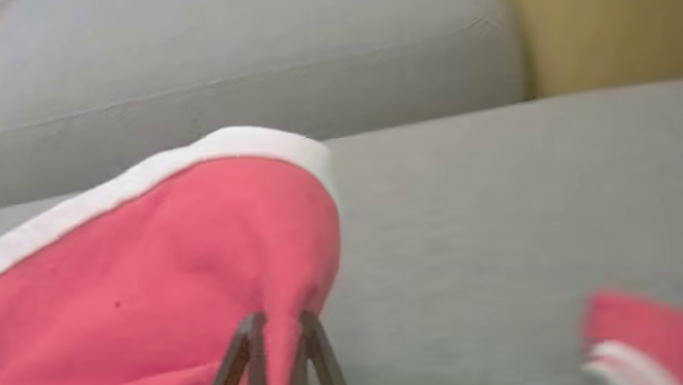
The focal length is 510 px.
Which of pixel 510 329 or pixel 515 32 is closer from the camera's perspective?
pixel 510 329

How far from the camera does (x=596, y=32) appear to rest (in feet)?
1.495

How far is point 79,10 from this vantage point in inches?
20.98

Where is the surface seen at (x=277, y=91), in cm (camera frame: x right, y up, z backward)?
(-5.7, 8.6, -46.2)

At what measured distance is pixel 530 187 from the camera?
25.4cm

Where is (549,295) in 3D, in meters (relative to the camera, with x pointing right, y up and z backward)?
(0.080, -0.040, -0.206)

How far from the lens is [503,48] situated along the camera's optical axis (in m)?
0.489

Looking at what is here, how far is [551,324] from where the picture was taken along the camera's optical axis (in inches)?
7.71

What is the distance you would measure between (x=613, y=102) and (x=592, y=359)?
17.1 cm

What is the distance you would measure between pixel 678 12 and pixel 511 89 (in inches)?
4.97

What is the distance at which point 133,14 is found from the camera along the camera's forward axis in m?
0.509

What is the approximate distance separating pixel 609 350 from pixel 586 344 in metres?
0.012

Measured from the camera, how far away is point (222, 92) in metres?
0.460

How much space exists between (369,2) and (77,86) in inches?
10.72

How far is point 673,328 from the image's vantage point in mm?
178

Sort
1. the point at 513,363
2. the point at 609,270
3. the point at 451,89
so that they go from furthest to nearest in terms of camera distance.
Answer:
the point at 451,89 → the point at 609,270 → the point at 513,363

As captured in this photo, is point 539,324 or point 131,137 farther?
point 131,137
